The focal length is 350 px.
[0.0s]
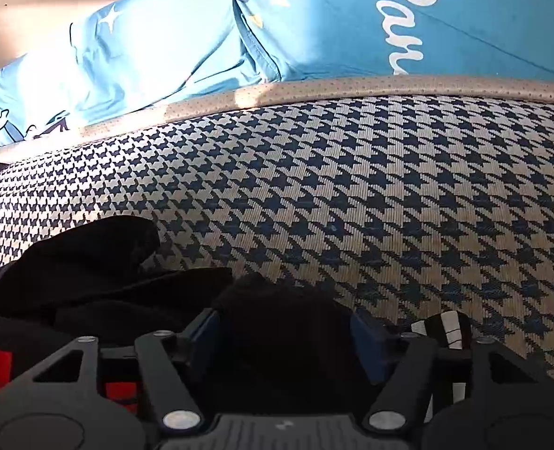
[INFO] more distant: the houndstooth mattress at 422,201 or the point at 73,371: The houndstooth mattress at 422,201
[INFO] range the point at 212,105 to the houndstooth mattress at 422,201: 26.2 centimeters
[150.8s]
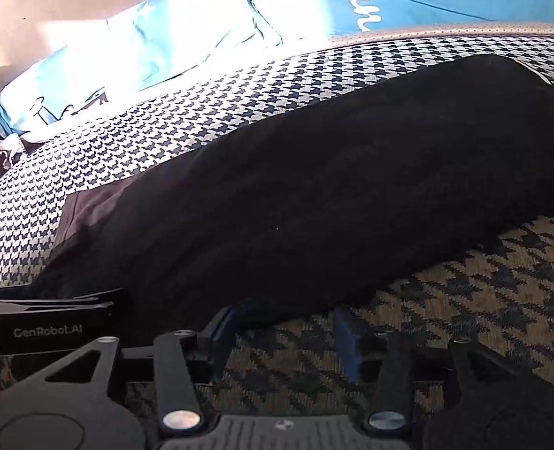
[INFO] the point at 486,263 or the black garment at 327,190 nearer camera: The point at 486,263
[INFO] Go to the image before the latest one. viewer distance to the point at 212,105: 37.9 centimeters
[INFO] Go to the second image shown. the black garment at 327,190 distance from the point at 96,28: 60.5 centimeters
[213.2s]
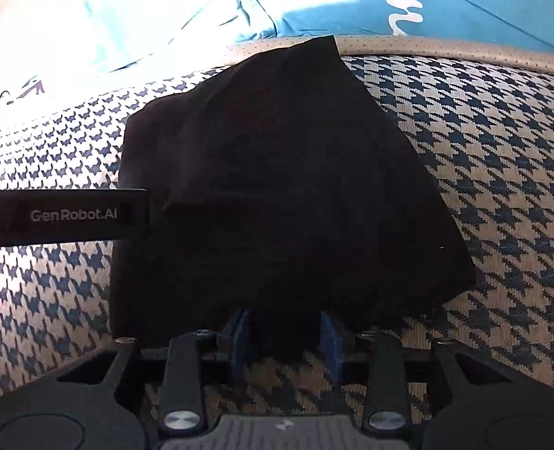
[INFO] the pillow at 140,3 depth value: 33.3 centimeters
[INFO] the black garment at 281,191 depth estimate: 18.8 centimeters
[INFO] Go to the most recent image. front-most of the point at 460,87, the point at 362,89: The point at 362,89
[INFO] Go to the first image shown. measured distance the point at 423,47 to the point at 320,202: 22.1 centimeters
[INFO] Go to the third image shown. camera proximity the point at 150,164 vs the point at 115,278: The point at 115,278
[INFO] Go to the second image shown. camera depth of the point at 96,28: 53.1 centimeters
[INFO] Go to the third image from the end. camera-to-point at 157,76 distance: 40.2 centimeters
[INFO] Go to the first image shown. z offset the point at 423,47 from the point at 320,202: 6.7 centimeters
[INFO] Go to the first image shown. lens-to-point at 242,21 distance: 34.4 centimeters
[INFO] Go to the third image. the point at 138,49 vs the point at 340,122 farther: The point at 138,49
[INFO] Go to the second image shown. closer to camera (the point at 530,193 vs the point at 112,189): The point at 530,193
